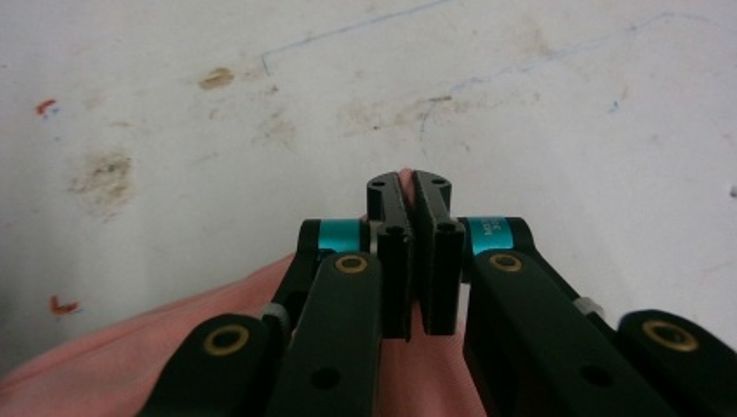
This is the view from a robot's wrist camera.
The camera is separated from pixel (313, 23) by 7.5 in.
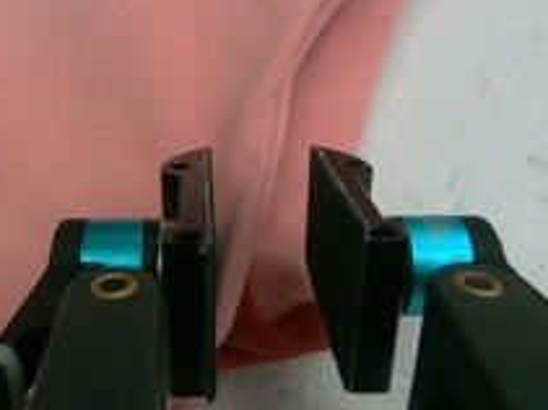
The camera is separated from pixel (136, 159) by 4.8 in.
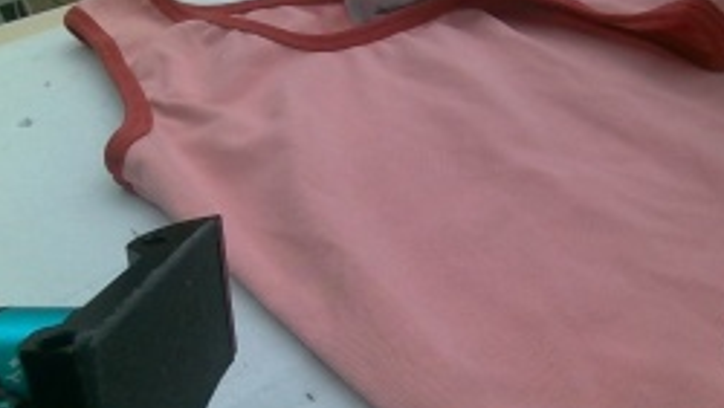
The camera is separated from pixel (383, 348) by 6.1 in.
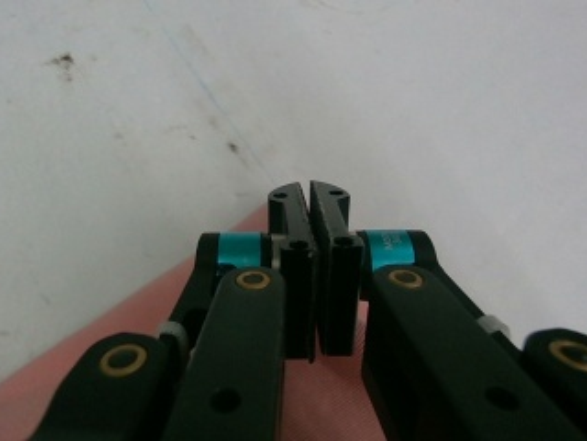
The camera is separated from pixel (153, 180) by 5.4 in.
